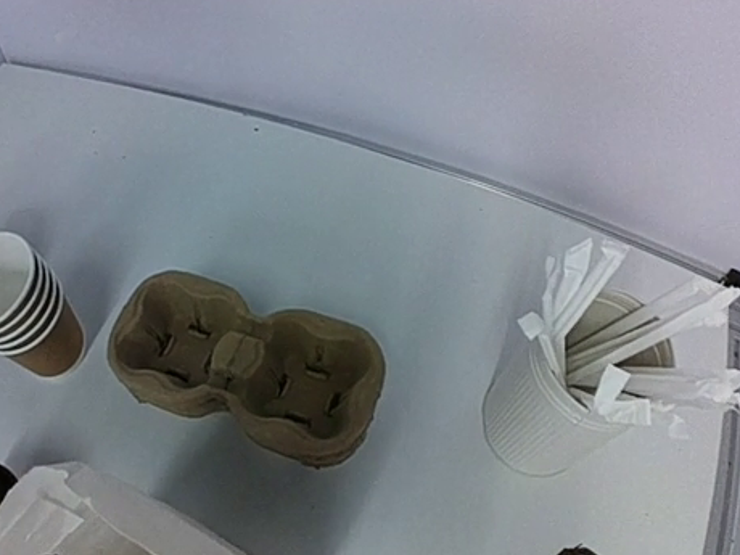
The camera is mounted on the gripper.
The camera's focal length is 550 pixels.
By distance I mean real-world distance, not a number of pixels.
Q: What distance separates the point at column 670, row 365 from the point at column 330, row 337? No need to be exact. Write numbers in words.
A: twenty-five centimetres
Q: How far are the point at column 309, row 444 and the point at column 42, row 285 from each other? No need to be exact. Write numbers in words.
A: twenty-four centimetres
Q: Range to the point at column 42, row 285? No need to be exact. Write numbers in words.
A: thirty-eight centimetres
Q: Give me the depth of the point at column 670, row 365. No need to be exact. Write numbers in words.
A: thirty-five centimetres
Q: Seen from the camera, which is farther off, the point at column 309, row 444 or the point at column 335, row 501?
A: the point at column 335, row 501
Q: Let me know the depth of the point at column 562, row 92. No need to be exact. Write numbers in words.
A: fifty-two centimetres
